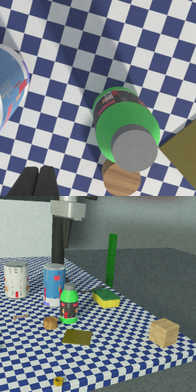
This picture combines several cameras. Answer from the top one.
**my fingertips and the cylinder seen at (119, 179): how far apart? (in inches) Answer in a sentence.**
The cylinder seen at (119, 179) lies roughly 7.7in from the fingertips.

**my fingertips and the bottle: how far apart? (in inches) Answer in a sentence.**
The bottle lies roughly 3.9in from the fingertips.

